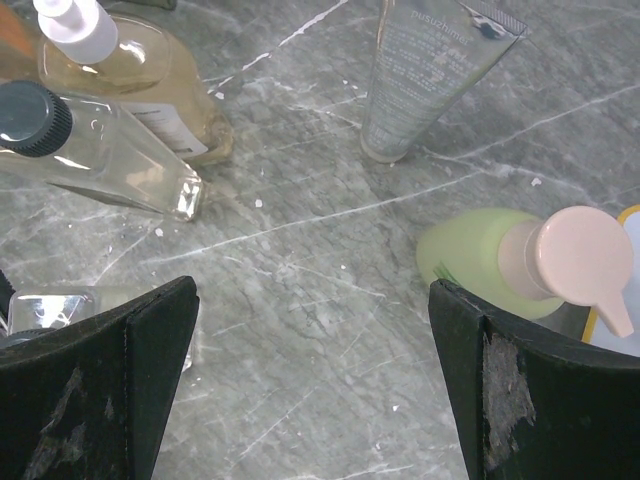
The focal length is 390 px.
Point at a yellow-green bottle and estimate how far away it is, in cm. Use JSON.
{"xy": [525, 264], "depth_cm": 20.2}
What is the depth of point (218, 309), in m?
0.355
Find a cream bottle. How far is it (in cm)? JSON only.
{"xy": [118, 57], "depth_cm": 21.5}
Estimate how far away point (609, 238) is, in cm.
18.7
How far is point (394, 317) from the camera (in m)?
0.360
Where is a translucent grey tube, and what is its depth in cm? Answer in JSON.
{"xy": [438, 45], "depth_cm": 21.3}
